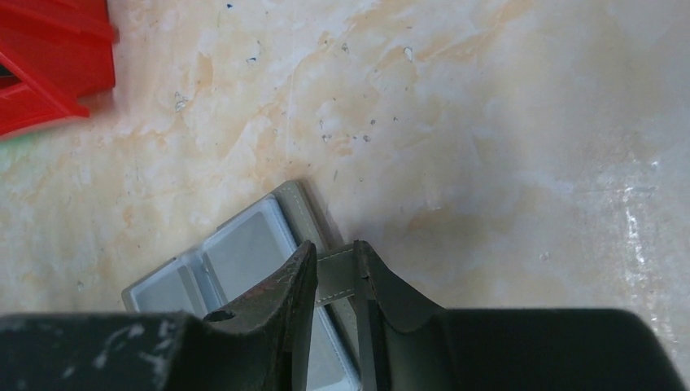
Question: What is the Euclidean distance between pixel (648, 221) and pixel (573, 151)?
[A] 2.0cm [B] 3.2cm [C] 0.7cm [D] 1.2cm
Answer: [B]

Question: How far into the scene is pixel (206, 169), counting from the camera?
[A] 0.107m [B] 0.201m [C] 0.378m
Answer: [B]

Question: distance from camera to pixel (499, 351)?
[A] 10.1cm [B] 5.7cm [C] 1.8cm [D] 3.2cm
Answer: [D]

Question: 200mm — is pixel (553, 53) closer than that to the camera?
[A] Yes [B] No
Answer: [A]

